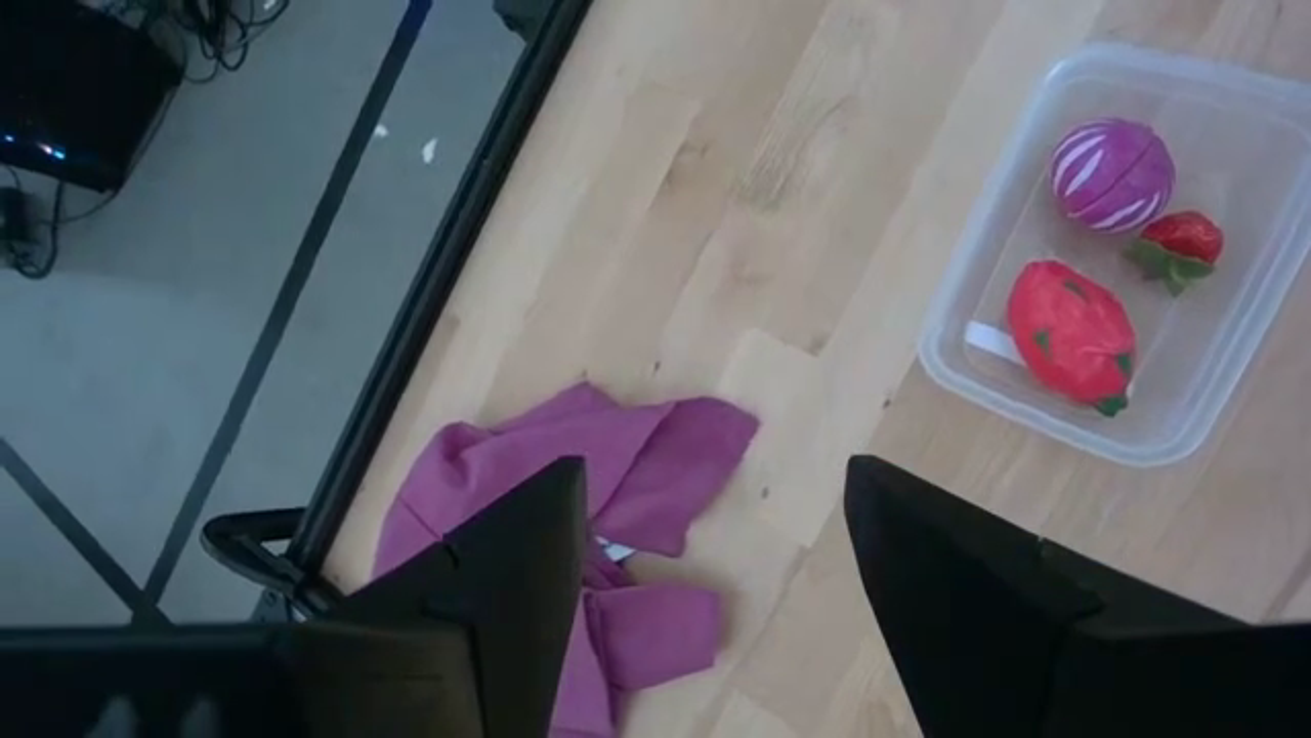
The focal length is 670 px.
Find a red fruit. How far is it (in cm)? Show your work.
Position in the image: (1070, 326)
Edge pixels: (1048, 388), (1096, 284)
Size in pixels = sqrt((1096 - 1048)**2 + (388 - 284)**2) = 115 px
Physical size ~ 5.1 cm
Depth = focal length * physical size / size in pixels = 670 * 5.1 / 115 = 29.7 cm
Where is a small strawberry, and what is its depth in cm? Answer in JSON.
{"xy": [1180, 240], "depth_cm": 30.2}
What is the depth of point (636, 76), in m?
0.441
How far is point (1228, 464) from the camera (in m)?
0.309
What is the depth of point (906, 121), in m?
0.378
